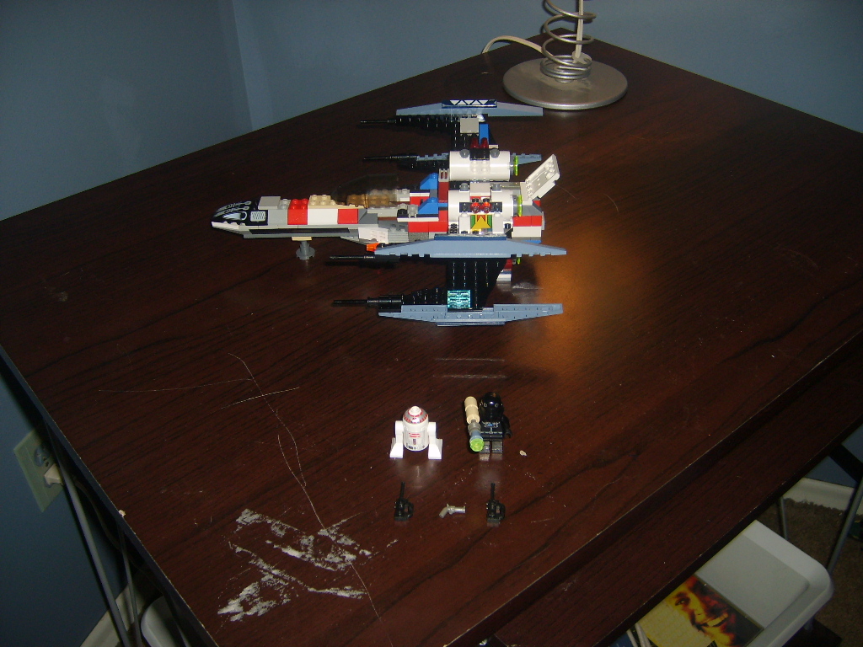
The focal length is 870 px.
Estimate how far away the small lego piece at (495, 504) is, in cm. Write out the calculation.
Edges: (494, 482), (494, 525)
Physical span ~ 2.5 cm
Span in the image = 525 - 482 = 43 px
Distance = focal length * physical span / span in the image = 870 * 2.5 / 43 = 50.6 cm
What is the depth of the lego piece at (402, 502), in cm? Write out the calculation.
Edges: (403, 482), (400, 521)
Physical span ~ 2.3 cm
Span in the image = sqrt((403 - 400)**2 + (521 - 482)**2) = 39 px
Distance = focal length * physical span / span in the image = 870 * 2.3 / 39 = 51.3 cm
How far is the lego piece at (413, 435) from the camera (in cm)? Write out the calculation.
Edges: (412, 406), (440, 459)
Physical span ~ 3.7 cm
Span in the image = sqrt((440 - 412)**2 + (459 - 406)**2) = 60 px
Distance = focal length * physical span / span in the image = 870 * 3.7 / 60 = 53.6 cm
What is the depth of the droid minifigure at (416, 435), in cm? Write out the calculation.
Edges: (415, 405), (415, 451)
Physical span ~ 2.9 cm
Span in the image = 451 - 405 = 46 px
Distance = focal length * physical span / span in the image = 870 * 2.9 / 46 = 54.8 cm
